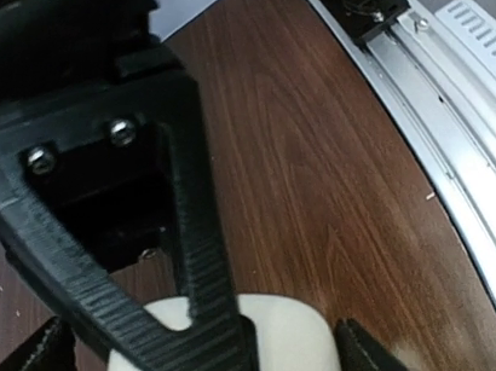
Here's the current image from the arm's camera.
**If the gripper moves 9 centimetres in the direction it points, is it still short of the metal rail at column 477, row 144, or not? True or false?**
True

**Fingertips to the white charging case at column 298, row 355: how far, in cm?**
2.8

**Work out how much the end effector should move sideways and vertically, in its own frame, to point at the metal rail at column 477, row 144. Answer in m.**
0.201 right and 0.024 down

